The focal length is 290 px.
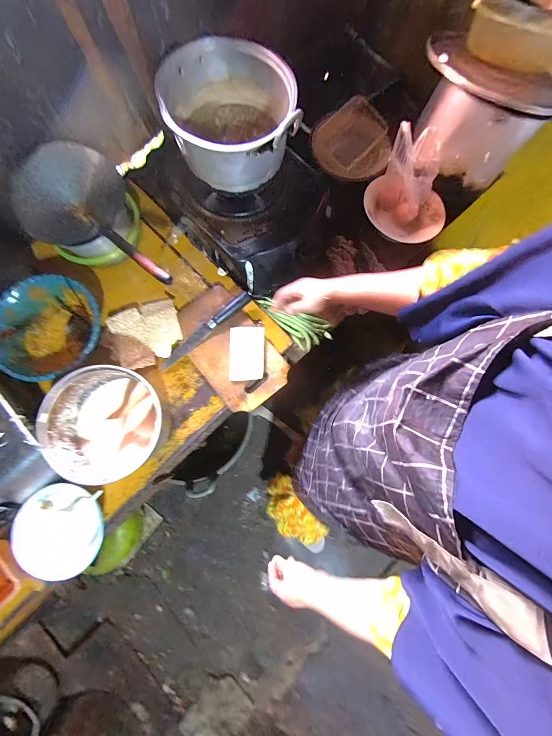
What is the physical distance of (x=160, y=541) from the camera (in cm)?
118.5

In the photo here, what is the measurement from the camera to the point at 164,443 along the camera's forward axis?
61.1cm

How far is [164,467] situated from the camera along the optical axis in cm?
62.7

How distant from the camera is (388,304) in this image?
18.44 inches

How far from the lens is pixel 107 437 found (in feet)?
1.986

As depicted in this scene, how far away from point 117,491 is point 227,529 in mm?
710

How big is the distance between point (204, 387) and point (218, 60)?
24.47 inches

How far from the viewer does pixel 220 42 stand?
1.701 feet

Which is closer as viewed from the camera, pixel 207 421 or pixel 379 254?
pixel 207 421

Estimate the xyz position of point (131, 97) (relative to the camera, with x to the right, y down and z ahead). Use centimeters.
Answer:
(-32.2, -60.3, 65.1)

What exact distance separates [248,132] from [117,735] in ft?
6.212

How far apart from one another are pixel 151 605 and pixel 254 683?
0.484 meters

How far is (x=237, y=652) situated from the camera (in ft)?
3.666

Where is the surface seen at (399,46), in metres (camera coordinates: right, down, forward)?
(0.344, -0.892, 0.809)

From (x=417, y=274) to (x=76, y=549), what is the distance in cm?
75.8

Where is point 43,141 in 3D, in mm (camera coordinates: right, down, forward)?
(-460, -447, 577)

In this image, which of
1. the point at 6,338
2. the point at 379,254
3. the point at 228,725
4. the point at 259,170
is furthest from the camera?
the point at 228,725

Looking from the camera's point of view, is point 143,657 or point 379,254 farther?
point 143,657

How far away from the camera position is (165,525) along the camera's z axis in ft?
3.935

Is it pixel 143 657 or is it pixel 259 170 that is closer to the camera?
pixel 259 170

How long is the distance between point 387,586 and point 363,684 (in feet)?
3.473

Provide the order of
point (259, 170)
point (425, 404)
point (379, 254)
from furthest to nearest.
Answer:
point (379, 254)
point (259, 170)
point (425, 404)

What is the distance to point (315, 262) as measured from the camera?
701 millimetres
